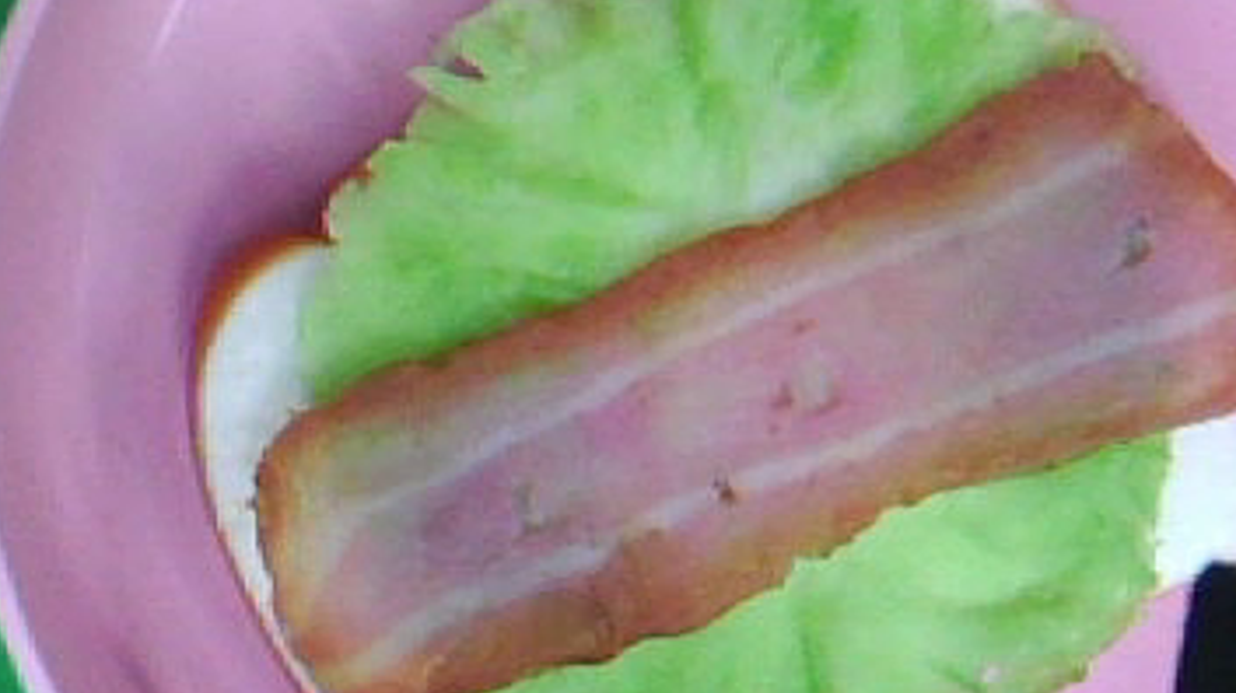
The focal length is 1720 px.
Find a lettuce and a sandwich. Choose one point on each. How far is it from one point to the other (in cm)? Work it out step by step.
Lettuce: pixel (688, 75), depth ≈ 22.2 cm
Sandwich: pixel (730, 414), depth ≈ 22.2 cm
Offset across the image ≈ 4.4 cm
Depth offset = 22.2 - 22.2 = 0.0 cm
Straight-line distance = √(offset across the image² + depth offset²) = √(4.4² + 0.0²) = 4.4 cm
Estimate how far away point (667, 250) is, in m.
0.222
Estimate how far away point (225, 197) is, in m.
0.237
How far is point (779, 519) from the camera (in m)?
0.224
